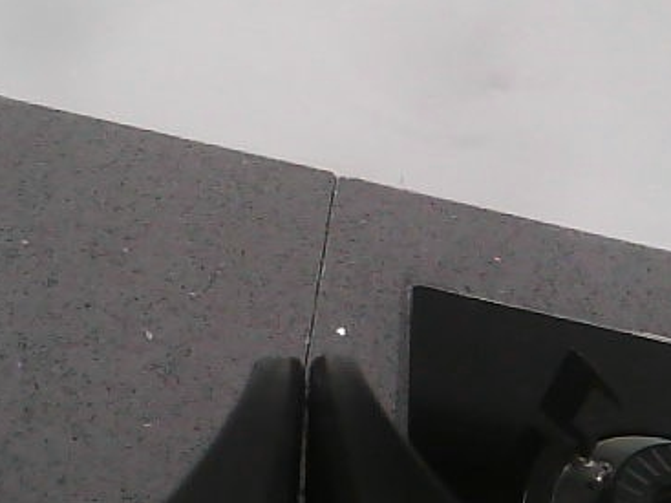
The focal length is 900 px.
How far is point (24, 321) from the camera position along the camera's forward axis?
1.629 ft

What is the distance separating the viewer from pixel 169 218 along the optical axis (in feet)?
1.91

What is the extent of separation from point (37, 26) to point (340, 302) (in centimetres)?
27.7

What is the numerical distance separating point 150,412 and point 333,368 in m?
0.38

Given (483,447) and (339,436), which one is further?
(483,447)

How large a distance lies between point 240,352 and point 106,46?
9.38 inches

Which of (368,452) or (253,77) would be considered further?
(253,77)

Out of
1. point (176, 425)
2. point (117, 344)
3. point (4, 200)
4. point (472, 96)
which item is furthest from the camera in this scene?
point (472, 96)

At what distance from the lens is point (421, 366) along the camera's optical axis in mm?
528

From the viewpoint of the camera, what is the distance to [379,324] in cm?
55.2

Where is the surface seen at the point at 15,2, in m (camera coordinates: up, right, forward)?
(0.165, -0.212, 0.588)

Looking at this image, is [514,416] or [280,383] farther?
[514,416]

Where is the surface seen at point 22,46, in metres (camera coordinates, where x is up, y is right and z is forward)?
(0.141, -0.214, 0.609)

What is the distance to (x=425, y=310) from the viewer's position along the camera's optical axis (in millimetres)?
563

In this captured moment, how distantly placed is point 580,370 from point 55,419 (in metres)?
0.27

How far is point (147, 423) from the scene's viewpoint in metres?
0.46

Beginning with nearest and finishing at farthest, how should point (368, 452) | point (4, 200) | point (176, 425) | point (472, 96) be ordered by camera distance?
1. point (368, 452)
2. point (176, 425)
3. point (4, 200)
4. point (472, 96)

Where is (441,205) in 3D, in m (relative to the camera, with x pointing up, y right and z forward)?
(0.033, 0.076, 0.650)

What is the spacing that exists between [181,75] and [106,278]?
0.16 m

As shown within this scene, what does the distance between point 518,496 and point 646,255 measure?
9.97 inches

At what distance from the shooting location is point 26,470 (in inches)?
16.94

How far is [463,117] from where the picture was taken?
61.1 cm

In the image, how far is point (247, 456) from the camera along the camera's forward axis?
9.0 cm
